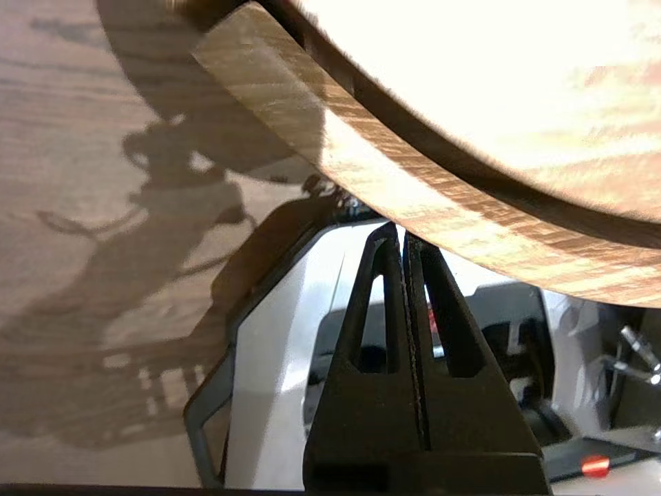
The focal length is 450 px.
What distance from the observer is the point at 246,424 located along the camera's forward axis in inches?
21.02

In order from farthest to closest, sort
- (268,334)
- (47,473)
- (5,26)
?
(47,473), (5,26), (268,334)

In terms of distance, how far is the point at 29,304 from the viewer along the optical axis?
0.731m

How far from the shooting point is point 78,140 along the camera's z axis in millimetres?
679

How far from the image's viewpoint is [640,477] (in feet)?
0.973

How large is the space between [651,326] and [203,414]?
71.8cm

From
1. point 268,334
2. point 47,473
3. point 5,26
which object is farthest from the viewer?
point 47,473

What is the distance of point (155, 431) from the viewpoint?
2.710 feet

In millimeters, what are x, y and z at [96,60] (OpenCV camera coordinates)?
(-325, -262, 657)

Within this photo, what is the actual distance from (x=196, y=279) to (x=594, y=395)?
0.620m

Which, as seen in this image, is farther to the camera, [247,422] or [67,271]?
[67,271]

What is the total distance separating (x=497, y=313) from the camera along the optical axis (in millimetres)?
550

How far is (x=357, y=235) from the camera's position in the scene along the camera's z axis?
0.477 metres

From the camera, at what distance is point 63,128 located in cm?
67.4

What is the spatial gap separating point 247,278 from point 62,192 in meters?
0.296

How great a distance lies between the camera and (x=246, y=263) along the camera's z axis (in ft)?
2.468

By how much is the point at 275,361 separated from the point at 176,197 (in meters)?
0.337

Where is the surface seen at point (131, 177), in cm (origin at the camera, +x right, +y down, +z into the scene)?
(-29.5, -10.5, 69.8)

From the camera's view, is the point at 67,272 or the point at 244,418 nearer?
the point at 244,418

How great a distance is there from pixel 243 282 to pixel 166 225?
0.485 ft

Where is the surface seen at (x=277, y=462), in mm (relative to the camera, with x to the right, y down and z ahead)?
(-62, 255, 537)

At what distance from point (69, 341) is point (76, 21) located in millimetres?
479

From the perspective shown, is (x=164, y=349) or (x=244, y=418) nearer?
(x=244, y=418)
